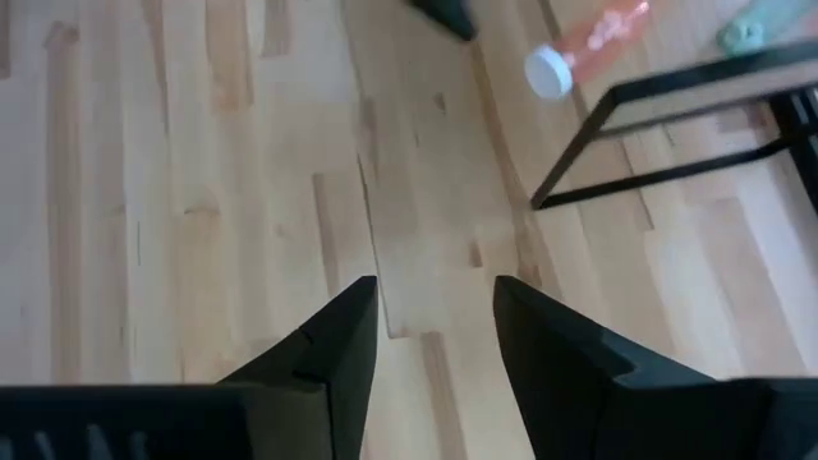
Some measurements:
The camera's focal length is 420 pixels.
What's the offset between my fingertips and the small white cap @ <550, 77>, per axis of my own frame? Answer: 2.3 inches to the right, 2.1 inches up, 4.6 inches forward
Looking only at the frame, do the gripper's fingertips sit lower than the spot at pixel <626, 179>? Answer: yes
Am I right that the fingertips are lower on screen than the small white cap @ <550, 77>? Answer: yes
